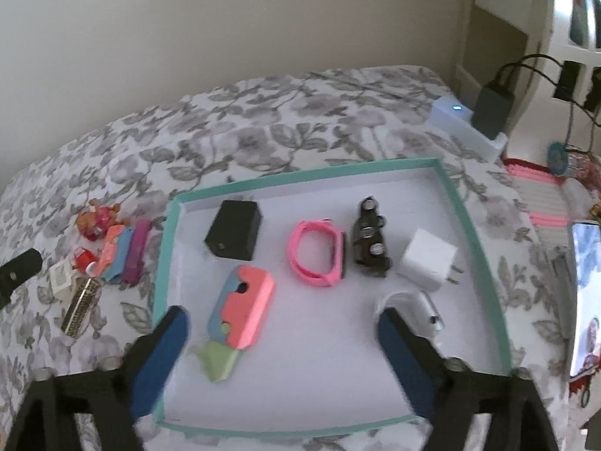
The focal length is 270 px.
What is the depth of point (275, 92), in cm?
40.0
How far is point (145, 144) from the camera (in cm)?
39.8
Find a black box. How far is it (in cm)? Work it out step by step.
Position in the image: (234, 230)
Opposite edges: (226, 258), (239, 200)
Span in the image = sqrt((239 - 226)**2 + (258 - 200)**2) = 59 px
Actual span ~ 5.7 cm
Distance = focal length * actual span / span in the image = 270 * 5.7 / 59 = 26.1 cm
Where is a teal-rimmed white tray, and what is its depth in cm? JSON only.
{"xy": [477, 250], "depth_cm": 19.4}
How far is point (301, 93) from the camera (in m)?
0.39
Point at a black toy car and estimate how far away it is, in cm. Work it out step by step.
Position in the image: (370, 239)
Opposite edges: (351, 239), (383, 235)
Span in the image = sqrt((383 - 351)**2 + (239 - 235)**2) = 32 px
Actual span ~ 2.7 cm
Distance = focal length * actual span / span in the image = 270 * 2.7 / 32 = 22.8 cm
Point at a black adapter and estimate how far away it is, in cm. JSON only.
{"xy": [493, 110], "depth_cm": 21.7}
